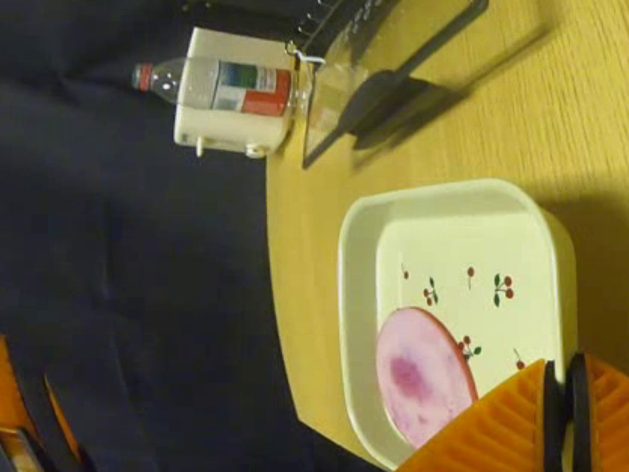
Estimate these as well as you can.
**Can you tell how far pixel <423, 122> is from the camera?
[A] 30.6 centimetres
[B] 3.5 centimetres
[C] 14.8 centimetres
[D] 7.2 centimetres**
[A] 30.6 centimetres

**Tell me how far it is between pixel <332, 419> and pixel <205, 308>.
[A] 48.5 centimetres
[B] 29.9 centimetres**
[A] 48.5 centimetres

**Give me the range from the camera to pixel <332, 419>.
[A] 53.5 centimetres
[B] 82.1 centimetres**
[A] 53.5 centimetres

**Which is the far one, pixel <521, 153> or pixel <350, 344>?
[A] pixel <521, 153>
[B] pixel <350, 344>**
[B] pixel <350, 344>

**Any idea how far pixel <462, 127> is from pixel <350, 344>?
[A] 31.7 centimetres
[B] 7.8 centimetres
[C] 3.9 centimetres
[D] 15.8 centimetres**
[D] 15.8 centimetres

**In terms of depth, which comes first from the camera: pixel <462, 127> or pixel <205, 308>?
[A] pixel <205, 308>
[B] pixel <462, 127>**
[B] pixel <462, 127>

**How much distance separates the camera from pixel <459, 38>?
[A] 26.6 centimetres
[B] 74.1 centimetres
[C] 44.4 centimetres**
[A] 26.6 centimetres

